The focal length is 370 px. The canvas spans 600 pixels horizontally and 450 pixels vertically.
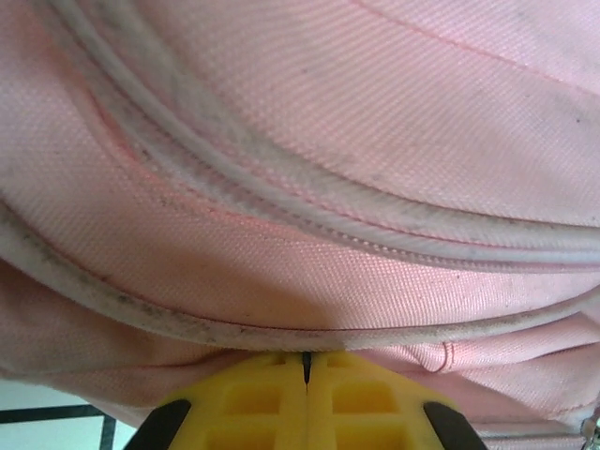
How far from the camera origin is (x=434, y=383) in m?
0.104

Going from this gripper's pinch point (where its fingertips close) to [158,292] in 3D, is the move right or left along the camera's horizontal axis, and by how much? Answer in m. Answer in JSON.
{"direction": "left", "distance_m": 0.030}

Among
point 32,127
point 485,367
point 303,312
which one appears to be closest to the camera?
point 32,127

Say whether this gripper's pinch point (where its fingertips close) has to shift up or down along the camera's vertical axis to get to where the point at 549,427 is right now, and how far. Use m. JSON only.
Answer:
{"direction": "down", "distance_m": 0.032}

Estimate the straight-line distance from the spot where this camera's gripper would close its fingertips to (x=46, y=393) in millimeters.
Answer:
86

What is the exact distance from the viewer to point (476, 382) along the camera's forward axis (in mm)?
109

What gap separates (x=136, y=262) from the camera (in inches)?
2.91

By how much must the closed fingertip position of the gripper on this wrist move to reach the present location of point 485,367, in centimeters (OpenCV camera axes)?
(5.3, 0.7, 1.4)

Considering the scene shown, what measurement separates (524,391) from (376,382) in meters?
0.074

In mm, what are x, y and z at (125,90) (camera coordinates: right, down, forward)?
(-30, -24, 63)

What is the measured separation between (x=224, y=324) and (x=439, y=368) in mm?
60

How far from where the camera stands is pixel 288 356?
0.081 metres

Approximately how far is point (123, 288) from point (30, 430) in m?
0.079

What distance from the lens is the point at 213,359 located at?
0.086 metres

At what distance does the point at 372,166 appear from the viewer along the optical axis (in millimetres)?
74

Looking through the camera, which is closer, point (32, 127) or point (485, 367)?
point (32, 127)

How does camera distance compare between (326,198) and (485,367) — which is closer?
(326,198)

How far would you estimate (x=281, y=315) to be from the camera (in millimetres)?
82

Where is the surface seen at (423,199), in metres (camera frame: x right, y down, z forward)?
(0.026, -0.006, 0.078)

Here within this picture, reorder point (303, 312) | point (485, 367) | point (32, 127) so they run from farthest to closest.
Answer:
point (485, 367), point (303, 312), point (32, 127)

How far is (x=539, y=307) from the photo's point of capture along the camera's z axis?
4.01 inches

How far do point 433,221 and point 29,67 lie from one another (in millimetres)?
79

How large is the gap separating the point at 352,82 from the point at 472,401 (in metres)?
0.098

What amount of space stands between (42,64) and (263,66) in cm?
3.7

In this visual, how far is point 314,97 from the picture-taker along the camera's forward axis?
0.070m

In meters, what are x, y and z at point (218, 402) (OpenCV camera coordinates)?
(-0.014, 0.031, 0.065)

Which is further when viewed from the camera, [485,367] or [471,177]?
[485,367]
